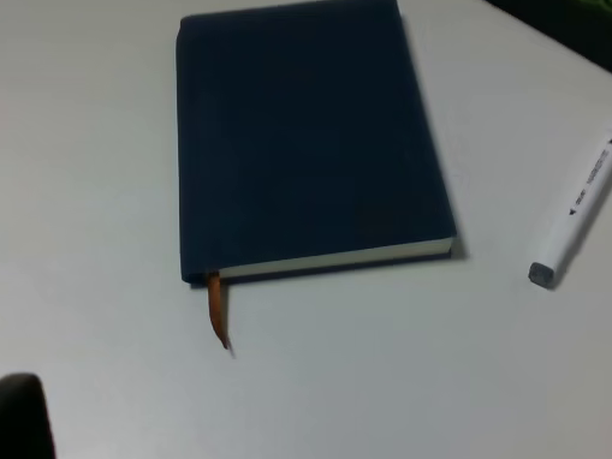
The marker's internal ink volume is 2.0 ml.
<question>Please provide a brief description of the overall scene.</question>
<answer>A dark blue hardcover book with a brown ribbon bookmark lies closed on a pale surface. To its right is a white marker with a dark end, partly cut off by the edge of the image. Dark objects are also partly visible at the upper right and lower left edges.</answer>
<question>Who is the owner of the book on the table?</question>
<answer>The photo cannot show that.</answer>
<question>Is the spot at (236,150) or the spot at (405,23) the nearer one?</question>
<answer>spot at (236,150)</answer>
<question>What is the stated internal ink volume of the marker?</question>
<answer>The stated internal ink volume of the marker is 2.0 ml.</answer>
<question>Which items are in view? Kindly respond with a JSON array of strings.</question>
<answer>["dark blue book with a ribbon bookmark", "white marker with a dark end", "dark object at the upper right corner", "black object at the lower left edge"]</answer>
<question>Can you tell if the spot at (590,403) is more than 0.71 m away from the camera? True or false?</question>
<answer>False.</answer>
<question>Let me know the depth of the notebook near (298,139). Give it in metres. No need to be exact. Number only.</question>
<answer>0.45</answer>
